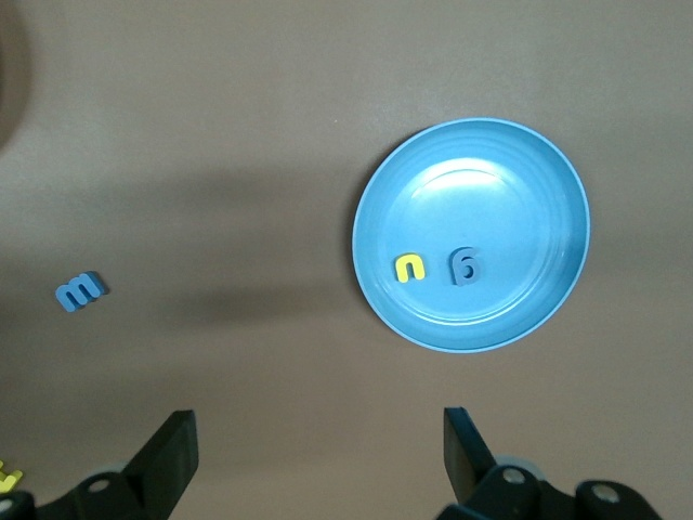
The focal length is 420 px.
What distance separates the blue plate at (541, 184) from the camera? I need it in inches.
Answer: 13.8 inches
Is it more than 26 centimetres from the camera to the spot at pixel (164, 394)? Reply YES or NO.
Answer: YES
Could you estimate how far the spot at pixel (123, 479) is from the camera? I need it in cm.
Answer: 10.9 centimetres
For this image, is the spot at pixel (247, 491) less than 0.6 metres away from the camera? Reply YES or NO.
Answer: YES
